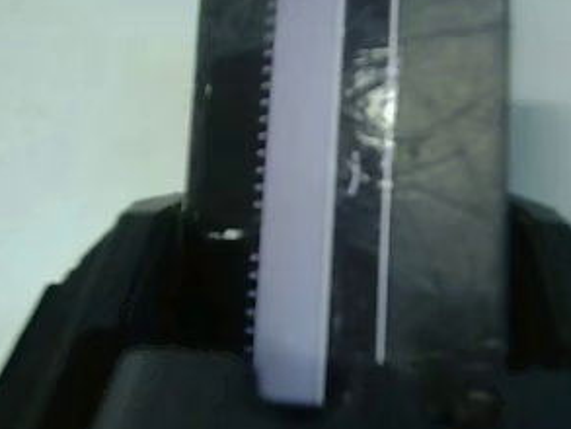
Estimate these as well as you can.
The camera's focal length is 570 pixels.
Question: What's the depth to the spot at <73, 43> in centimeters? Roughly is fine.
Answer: 19

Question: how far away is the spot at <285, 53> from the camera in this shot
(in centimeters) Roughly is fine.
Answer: 10

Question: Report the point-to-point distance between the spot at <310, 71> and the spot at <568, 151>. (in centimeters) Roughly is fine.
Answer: 8

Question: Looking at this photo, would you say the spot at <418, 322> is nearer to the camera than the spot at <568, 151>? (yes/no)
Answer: yes

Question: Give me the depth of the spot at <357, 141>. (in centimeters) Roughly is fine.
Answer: 9

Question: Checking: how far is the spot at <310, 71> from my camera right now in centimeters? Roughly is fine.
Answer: 10

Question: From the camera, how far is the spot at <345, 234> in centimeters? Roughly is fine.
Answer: 9

